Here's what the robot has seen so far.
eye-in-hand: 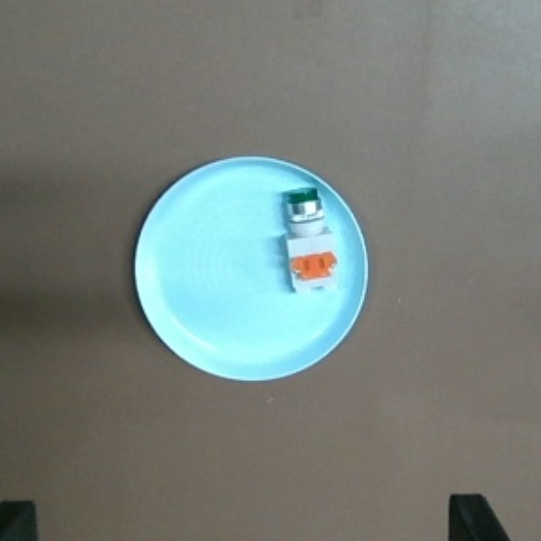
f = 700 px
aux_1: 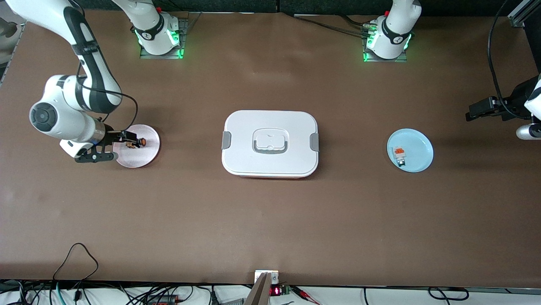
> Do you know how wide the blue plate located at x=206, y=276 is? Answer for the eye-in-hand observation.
0.186 metres
